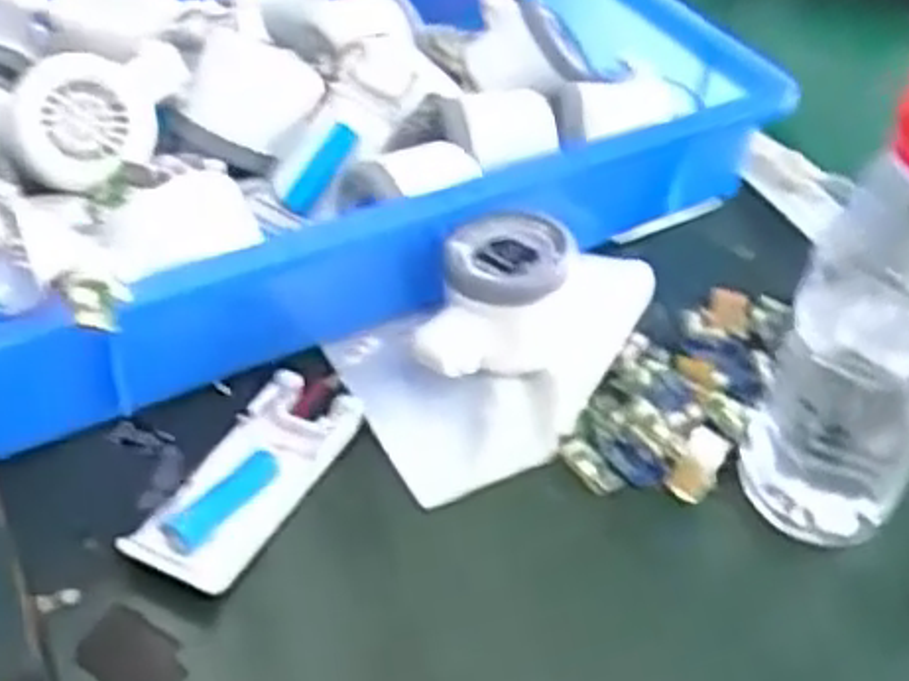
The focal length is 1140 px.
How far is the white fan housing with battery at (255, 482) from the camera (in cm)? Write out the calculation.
Opposite edges: (340, 391), (164, 575)
True size ≈ 10.1 cm
Size in the image = √((340 − 164)² + (575 − 391)²) = 255 px
Distance from the camera = focal length × true size / size in the image = 1140 × 10.1 / 255 = 45.2 cm
